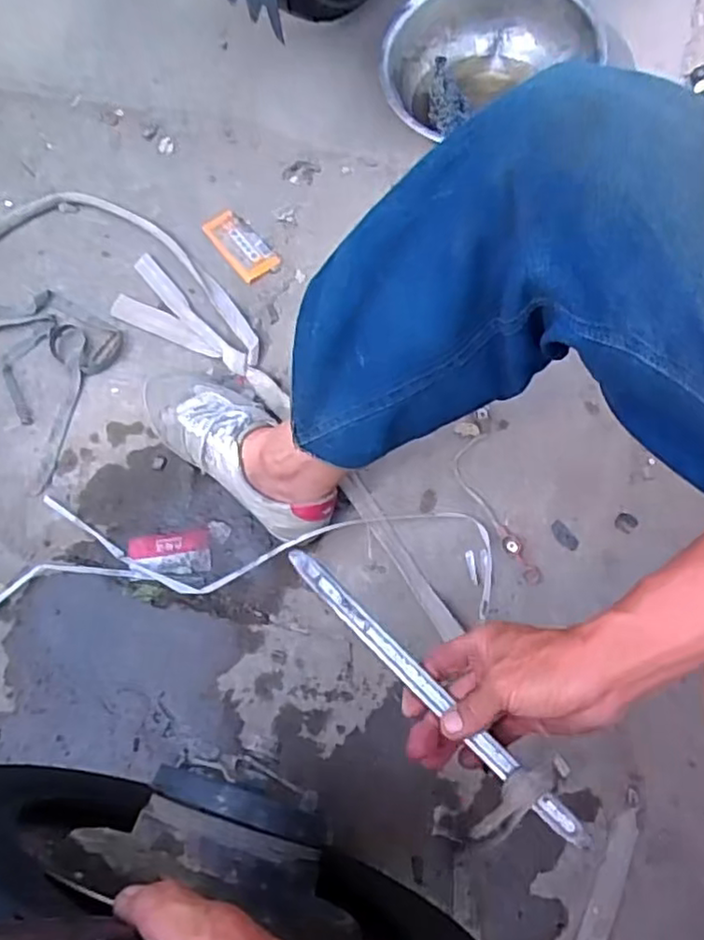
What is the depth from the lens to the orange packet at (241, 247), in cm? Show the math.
Edges: (213, 217), (266, 274)
True size across the line of sight ≈ 10.5 cm
Size in pixels = √((266 − 213)² + (274 − 217)²) = 78 px
Focal length ≈ 660 px
Depth = focal length × true size / size in pixels = 660 × 10.5 / 78 = 88.8 cm
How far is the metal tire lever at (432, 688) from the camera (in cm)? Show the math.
Edges: (289, 553), (585, 845)
True size across the line of sight ≈ 30.1 cm
Size in pixels = √((585 − 289)² + (845 − 553)²) = 416 px
Depth = focal length × true size / size in pixels = 660 × 30.1 / 416 = 47.8 cm
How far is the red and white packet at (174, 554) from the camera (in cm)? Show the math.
Edges: (127, 557), (211, 550)
True size across the line of sight ≈ 9.6 cm
Size in pixels = √((211 − 127)² + (557 − 550)²) = 84 px
Depth = focal length × true size / size in pixels = 660 × 9.6 / 84 = 75.4 cm
